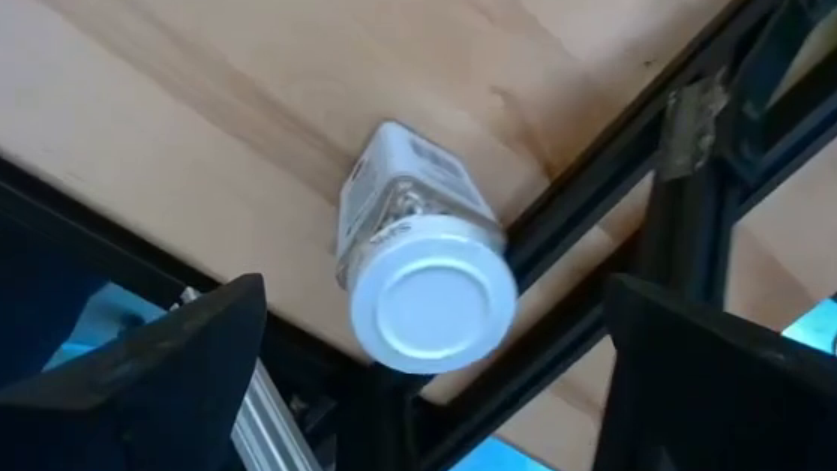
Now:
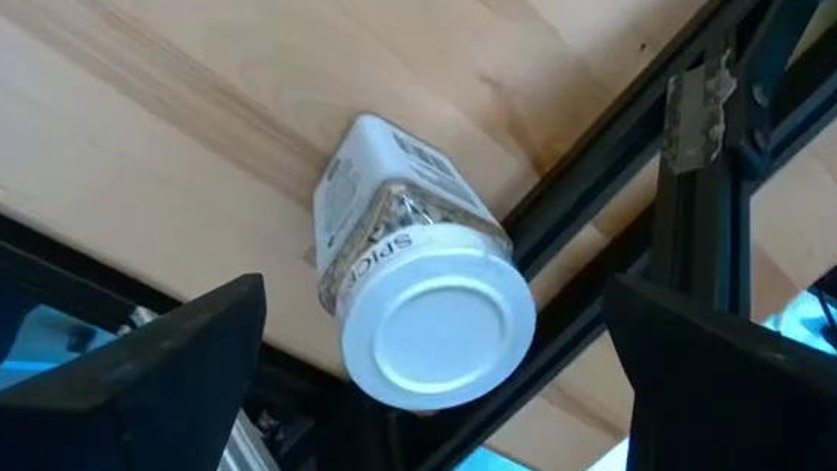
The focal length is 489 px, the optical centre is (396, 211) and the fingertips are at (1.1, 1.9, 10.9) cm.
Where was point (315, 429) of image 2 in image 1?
[337, 409]
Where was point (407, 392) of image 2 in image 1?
[407, 357]
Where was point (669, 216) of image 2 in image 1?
[656, 220]
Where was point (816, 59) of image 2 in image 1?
[818, 79]
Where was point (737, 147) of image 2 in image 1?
[724, 157]
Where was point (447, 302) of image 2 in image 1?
[439, 279]
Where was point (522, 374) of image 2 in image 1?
[531, 367]
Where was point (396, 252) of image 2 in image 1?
[397, 236]
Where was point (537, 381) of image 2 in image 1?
[546, 375]
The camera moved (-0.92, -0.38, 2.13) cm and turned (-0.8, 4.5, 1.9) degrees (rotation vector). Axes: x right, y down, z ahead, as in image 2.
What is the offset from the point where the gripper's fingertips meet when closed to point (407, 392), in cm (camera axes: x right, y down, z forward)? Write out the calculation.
Match in image 1: (407, 357)
Lens distortion: small
Corrected for the turn = (407, 357) rotated by (0.8, -4.5, -1.9) degrees = (373, 350)
Disparity in y = 350 - 392 = -42 px
Pixels from centre = 350 - 211 = 139 px
Depth = (focal length * move down - pixels from centre * move ahead) / disparity = (489 * (-0.38) - 139 * 2.13) / (-42) = (-185.82 - 296.07) / (-42) = -481.89 / (-42) = 11.5 cm
Right of the camera = (x - centre x) * depth / focal length = (407 - 396) * 11.5 / 489 = 0.3 cm
Down from the camera = (y - centre y) * depth / focal length = (392 - 211) * 11.5 / 489 = 4.3 cm
From the fingertips = (right, down, depth) - fingertips = (0.3, 4.3, 11.5) - (1.1, 1.9, 10.9) = (-0.8, 2.4, 0.6) cm
Is that point where the fingertips would close? no
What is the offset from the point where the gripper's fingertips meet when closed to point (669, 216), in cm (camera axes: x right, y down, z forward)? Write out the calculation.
Match in image 1: (656, 220)
Lens distortion: small
Corrected for the turn = (656, 220) rotated by (0.8, -4.5, -1.9) degrees = (609, 205)
Disparity in x = 609 - 669 = -60 px
Pixels from centre = 609 - 396 = 213 px
Depth = (focal length * move right - pixels from centre * move ahead) / disparity = (489 * (-0.92) - 213 * 2.13) / (-60) = (-449.88 - 453.69) / (-60) = -903.57 / (-60) = 15.1 cm
Right of the camera = (x - centre x) * depth / focal length = (669 - 396) * 15.1 / 489 = 8.4 cm
Down from the camera = (y - centre y) * depth / focal length = (216 - 211) * 15.1 / 489 = 0.2 cm
From the fingertips = (right, down, depth) - fingertips = (8.4, 0.2, 15.1) - (1.1, 1.9, 10.9) = (7.3, -1.7, 4.2) cm
Is that point where the fingertips would close? no
